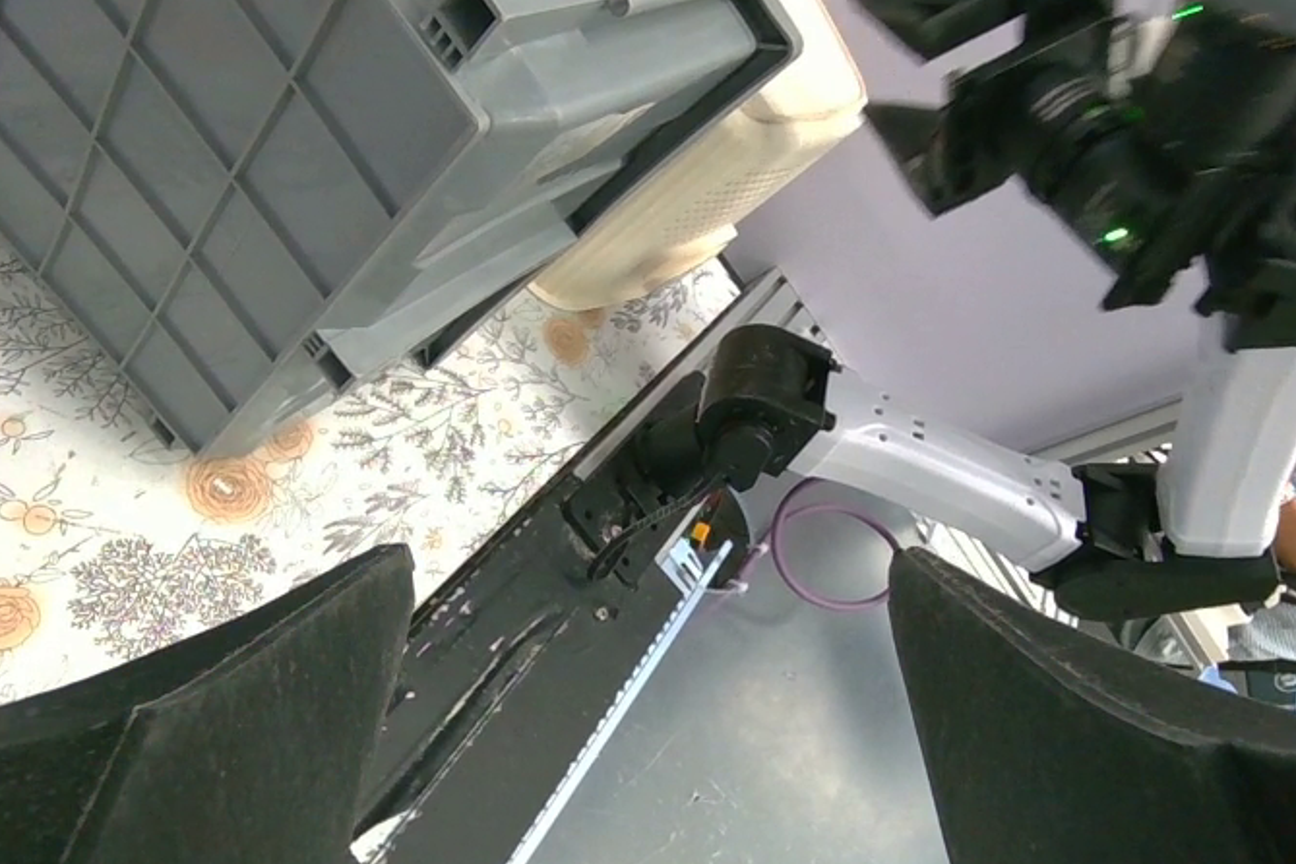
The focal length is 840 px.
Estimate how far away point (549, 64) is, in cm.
22.6
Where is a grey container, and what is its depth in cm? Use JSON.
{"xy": [281, 165], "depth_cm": 25.3}
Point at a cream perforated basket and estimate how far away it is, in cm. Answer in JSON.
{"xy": [663, 233], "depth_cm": 54.7}
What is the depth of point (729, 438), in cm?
50.2
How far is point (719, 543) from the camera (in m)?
0.629
